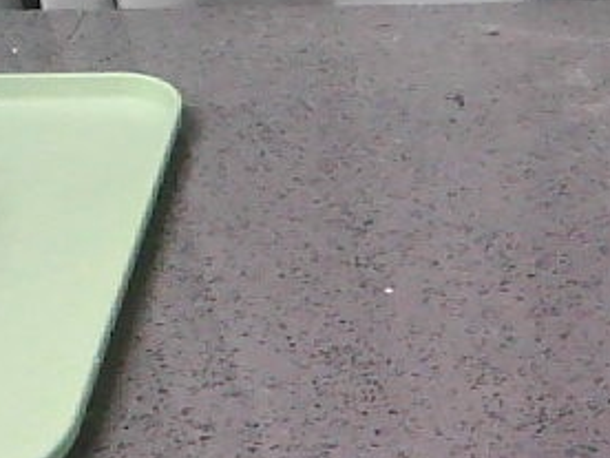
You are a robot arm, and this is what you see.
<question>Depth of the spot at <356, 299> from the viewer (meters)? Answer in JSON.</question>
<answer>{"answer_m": 0.404}</answer>
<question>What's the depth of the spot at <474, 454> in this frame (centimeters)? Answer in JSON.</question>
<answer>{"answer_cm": 33.4}</answer>
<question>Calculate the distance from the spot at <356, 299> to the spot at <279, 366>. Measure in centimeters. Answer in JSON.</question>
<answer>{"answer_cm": 4.4}</answer>
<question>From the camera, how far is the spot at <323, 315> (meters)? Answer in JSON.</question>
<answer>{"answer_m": 0.399}</answer>
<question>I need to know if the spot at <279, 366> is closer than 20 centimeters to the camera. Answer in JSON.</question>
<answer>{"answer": false}</answer>
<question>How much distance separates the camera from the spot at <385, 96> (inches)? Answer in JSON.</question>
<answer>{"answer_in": 21.0}</answer>
